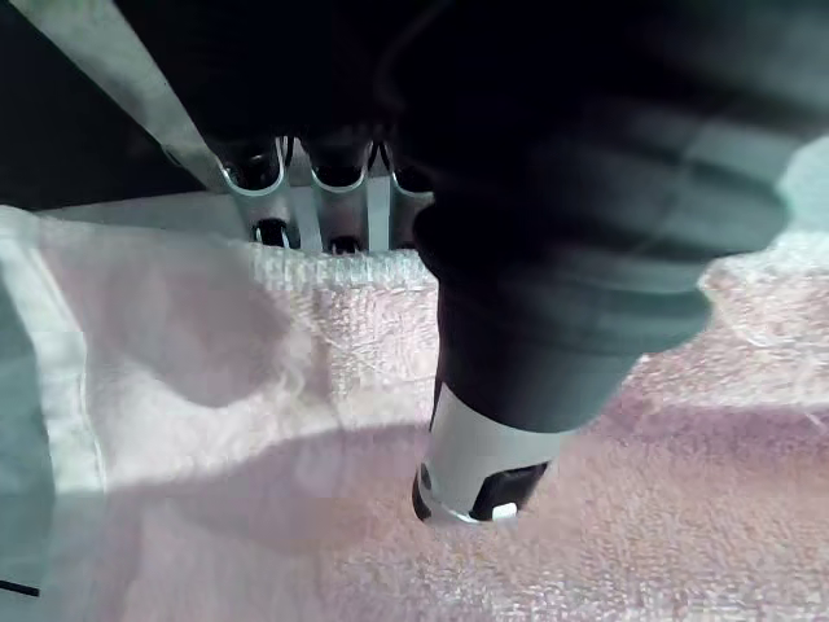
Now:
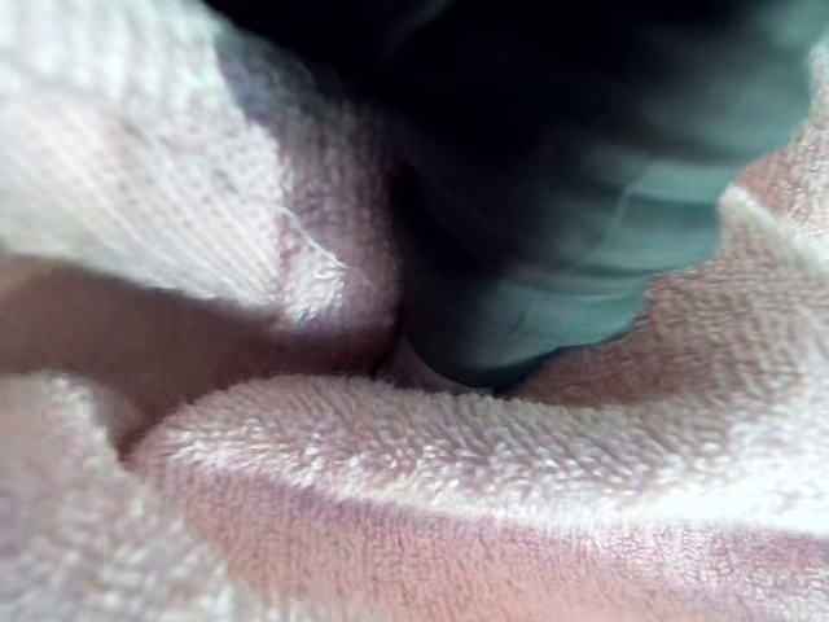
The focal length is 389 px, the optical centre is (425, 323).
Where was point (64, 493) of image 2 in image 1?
out of view
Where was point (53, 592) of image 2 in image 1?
out of view
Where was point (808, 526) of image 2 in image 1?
out of view
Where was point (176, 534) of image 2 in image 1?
out of view
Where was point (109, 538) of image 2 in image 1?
out of view
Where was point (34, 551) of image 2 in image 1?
out of view
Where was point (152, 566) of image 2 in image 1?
out of view
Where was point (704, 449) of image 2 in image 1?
out of view
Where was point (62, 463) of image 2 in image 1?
out of view
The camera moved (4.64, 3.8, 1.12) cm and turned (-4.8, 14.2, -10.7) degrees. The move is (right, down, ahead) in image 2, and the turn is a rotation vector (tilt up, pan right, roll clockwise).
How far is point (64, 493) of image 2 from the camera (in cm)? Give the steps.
Same point in image 1: out of view, so can't triangulate
Depth ≈ 9.2 cm
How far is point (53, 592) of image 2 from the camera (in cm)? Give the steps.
Same point in image 1: out of view, so can't triangulate
Depth ≈ 8.1 cm
